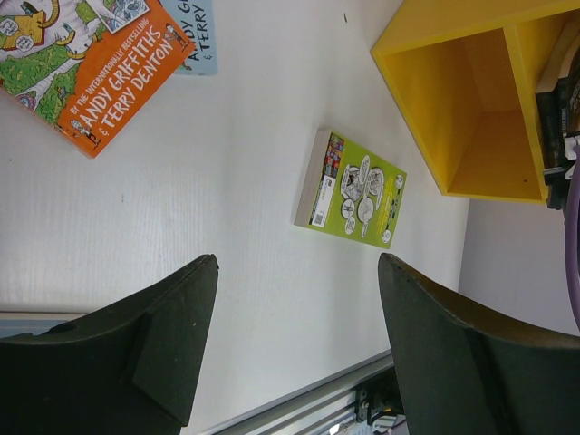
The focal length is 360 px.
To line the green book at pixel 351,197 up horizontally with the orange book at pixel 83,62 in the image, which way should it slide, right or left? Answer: Left
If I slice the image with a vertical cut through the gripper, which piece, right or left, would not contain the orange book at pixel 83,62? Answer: Right
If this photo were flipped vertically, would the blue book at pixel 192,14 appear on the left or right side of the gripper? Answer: Left
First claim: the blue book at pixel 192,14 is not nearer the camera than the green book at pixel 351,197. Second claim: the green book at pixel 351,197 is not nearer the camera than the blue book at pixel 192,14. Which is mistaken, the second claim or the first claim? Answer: The first claim
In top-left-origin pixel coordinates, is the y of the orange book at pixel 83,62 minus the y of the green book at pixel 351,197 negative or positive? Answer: Negative
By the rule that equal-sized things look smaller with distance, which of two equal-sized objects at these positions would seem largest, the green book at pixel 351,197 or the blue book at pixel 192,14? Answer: The blue book
